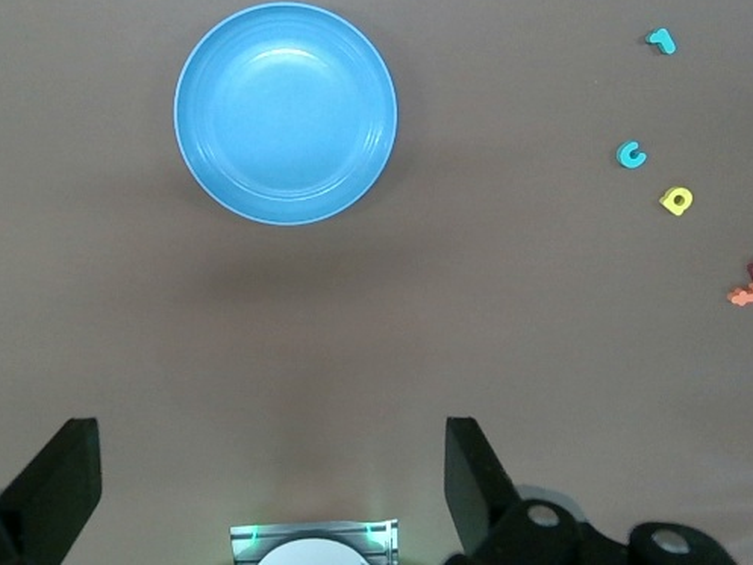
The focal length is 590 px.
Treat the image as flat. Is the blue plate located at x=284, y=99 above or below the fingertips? above
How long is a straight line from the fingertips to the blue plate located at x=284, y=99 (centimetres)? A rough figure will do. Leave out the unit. 40
